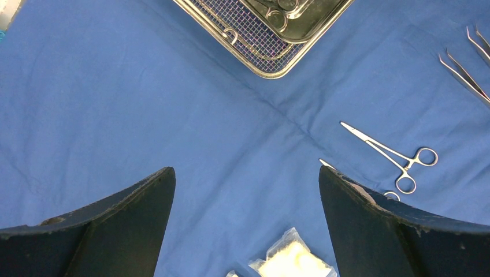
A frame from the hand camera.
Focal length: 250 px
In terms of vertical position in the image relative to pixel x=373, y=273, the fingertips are further up.
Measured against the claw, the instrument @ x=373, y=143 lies right.
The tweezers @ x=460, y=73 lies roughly 33.7 centimetres from the fingertips.
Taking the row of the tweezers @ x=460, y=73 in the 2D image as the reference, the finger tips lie below it.
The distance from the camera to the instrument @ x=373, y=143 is 34.0 centimetres.
